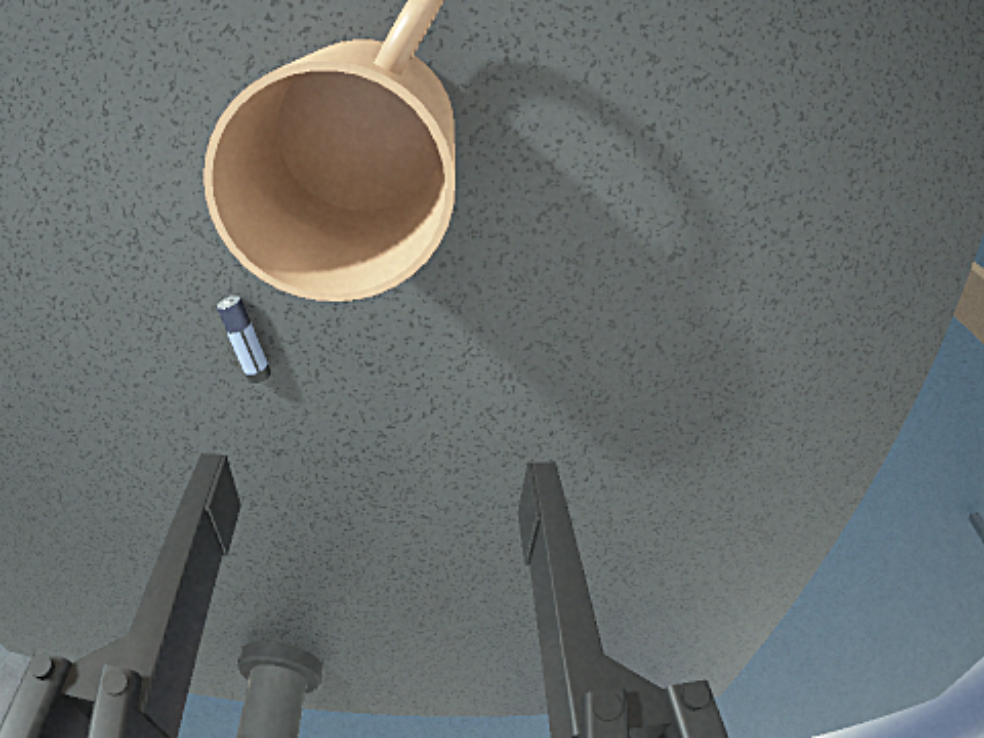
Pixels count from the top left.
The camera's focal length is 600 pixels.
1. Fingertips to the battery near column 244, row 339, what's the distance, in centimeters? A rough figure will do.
roughly 21 cm
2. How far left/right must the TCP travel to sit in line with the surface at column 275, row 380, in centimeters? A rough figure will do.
8 cm left
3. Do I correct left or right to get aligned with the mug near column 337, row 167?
left
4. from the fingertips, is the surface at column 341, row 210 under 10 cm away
no
